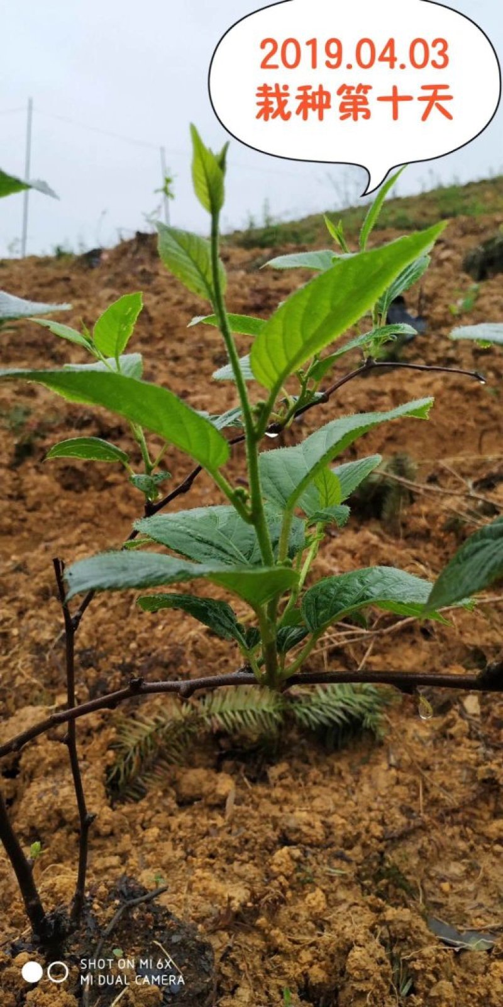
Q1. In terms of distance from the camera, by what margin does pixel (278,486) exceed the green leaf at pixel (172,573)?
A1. Roughly 13.0 centimetres

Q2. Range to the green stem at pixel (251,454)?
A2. Roughly 37.5 centimetres

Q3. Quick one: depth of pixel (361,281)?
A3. Roughly 36.5 centimetres

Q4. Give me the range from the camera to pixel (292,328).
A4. Roughly 37.2 centimetres

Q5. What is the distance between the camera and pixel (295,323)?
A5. Roughly 36.9 centimetres

